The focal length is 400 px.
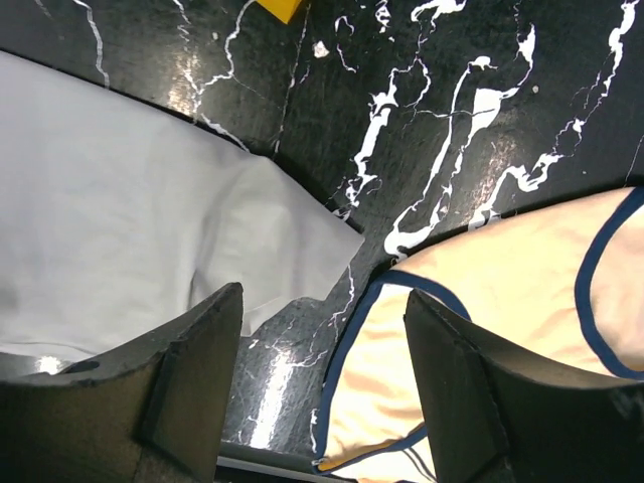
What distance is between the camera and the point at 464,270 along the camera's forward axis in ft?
0.69

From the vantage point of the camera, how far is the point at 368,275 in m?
0.22

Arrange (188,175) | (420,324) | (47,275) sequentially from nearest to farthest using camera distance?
(420,324), (188,175), (47,275)

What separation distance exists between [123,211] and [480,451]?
0.640ft

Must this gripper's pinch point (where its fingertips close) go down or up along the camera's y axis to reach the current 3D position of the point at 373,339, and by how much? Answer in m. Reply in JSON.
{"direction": "down", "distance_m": 0.036}

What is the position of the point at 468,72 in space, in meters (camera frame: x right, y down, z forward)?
(0.064, -0.077, 0.175)

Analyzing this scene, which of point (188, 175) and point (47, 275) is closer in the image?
point (188, 175)

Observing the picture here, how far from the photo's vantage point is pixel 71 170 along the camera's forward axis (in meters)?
0.20

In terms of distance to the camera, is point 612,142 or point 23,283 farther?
point 23,283

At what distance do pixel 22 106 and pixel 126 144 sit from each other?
0.160 feet

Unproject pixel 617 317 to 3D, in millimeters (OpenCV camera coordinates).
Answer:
(167, 41, 223)

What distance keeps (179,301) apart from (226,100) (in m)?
0.12

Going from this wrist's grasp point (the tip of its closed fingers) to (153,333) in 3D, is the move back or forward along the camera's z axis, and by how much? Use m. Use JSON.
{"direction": "back", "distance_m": 0.050}

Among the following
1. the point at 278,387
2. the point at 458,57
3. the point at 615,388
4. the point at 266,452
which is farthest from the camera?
the point at 266,452

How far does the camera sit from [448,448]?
0.325 feet

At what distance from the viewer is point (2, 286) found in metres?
0.22

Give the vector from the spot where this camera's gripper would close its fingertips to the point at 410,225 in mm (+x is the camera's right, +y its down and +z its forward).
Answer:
(46, -30, 57)

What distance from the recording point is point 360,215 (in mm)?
204

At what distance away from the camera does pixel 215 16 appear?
0.549 feet

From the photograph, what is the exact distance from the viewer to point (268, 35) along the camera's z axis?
0.17 metres

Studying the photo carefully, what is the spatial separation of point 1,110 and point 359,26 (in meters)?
0.17

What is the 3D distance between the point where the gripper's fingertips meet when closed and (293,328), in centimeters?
9.2

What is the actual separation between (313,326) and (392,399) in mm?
74

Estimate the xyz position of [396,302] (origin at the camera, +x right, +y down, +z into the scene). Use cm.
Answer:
(4.0, 3.2, 22.2)

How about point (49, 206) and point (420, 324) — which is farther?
point (49, 206)

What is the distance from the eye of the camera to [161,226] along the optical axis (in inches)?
8.18
